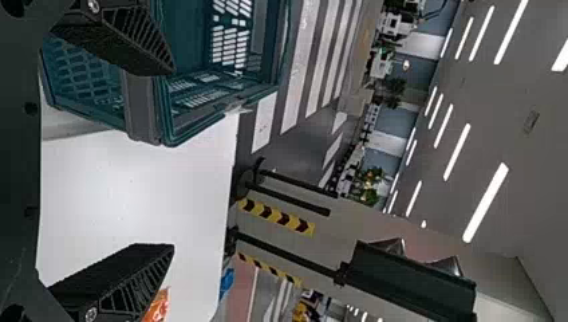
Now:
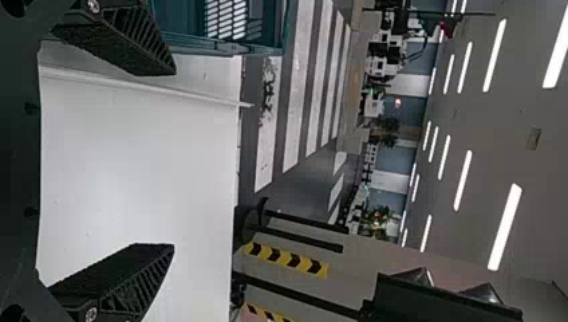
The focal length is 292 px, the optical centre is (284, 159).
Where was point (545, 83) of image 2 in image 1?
[555, 66]
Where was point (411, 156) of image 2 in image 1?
[412, 120]
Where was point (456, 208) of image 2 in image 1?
[445, 178]
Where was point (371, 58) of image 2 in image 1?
[385, 14]
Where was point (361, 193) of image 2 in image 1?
[357, 153]
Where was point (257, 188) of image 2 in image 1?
[254, 149]
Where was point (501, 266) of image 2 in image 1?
[474, 239]
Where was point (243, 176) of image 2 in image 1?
[241, 138]
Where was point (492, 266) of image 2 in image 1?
[465, 238]
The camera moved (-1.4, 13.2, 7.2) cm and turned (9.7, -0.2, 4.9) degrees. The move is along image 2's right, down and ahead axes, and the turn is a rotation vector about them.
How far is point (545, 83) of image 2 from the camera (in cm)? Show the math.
Same point in image 1: (555, 66)
Lens distortion: small
With the camera's turn undone = (555, 66) rotated by (-9.7, 0.2, -4.9) degrees = (538, 96)
Parallax in y = 96 - 83 = 13 px
Pixels from centre = 96 - 159 = -63 px
Depth = (focal length * move down - pixels from centre * move ahead) / parallax = (292 * 13.2 - (-63) * 7.2) / 13 = (3854.4 - (-453.6)) / 13 = 4308 / 13 = 331.4 cm
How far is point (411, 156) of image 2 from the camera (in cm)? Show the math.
Same point in image 1: (412, 120)
Lens distortion: small
With the camera's turn undone = (412, 120) rotated by (-9.7, 0.2, -4.9) degrees = (410, 159)
Parallax in y = 159 - 156 = 3 px, too small to triangulate
Depth by eye: about 1418.0 cm
